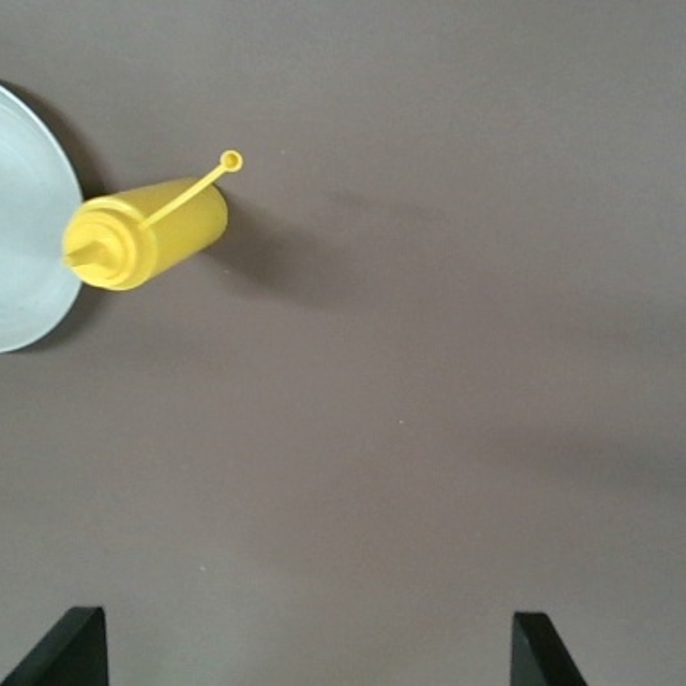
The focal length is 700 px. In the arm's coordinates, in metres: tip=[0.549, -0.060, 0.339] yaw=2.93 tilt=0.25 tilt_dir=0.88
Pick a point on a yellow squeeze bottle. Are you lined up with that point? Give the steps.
Yellow squeeze bottle: at (124, 237)
Where the gripper would land: (396, 301)
Gap right in the picture: about -0.125 m
Gap up in the picture: about 0.063 m
Picture right, in the arm's axes = (cos(yaw), sin(yaw)) = (cos(2.93), sin(2.93)) = (-0.978, 0.210)
Picture up, in the arm's axes = (-sin(yaw), cos(yaw)) = (-0.210, -0.978)
Move = gap right * picture right + gap up * picture up = -0.125 * (-0.978, 0.210) + 0.063 * (-0.210, -0.978) = (0.109, -0.088) m
Target = tip + move = (0.549, -0.060) + (0.109, -0.088) = (0.658, -0.148) m
Length of the move = sqrt(0.109^2 + (-0.088)^2) = 0.140 m
Lined up (within 0.02 m)? 0.140 >= 0.02, so no
